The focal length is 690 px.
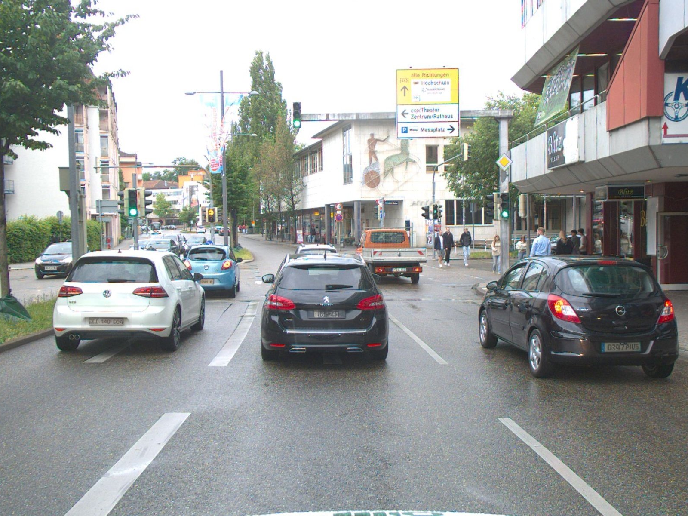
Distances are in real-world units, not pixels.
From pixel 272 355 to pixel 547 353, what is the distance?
11.5ft

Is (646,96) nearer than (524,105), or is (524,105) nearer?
(646,96)

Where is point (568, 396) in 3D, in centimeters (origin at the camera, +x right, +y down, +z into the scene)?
(236, 139, 728)

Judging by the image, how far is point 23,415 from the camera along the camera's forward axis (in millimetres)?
6544

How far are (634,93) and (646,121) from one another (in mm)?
727

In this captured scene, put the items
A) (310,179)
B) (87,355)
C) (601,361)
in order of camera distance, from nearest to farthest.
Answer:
(601,361) < (87,355) < (310,179)

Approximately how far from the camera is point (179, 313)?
1061cm

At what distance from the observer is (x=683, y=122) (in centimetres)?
1306

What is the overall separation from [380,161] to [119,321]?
46.4 metres

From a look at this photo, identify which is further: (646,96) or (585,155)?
(585,155)

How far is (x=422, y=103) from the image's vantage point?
74.8ft

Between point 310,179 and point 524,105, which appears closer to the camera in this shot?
point 524,105

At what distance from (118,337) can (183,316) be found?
1160 mm

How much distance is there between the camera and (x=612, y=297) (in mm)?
7920

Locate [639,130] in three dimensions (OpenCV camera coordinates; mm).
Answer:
(5810, -2389, 13558)

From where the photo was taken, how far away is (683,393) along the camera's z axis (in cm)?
770

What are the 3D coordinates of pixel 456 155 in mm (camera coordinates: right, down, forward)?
(6972, -6028, 42715)

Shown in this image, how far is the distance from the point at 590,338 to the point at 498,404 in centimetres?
172

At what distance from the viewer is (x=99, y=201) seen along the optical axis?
67086mm

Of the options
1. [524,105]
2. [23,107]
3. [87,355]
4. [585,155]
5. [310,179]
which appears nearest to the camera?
[87,355]

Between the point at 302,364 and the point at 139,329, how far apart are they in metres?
2.49

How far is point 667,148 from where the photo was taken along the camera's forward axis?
43.1 feet

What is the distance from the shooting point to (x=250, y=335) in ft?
40.3
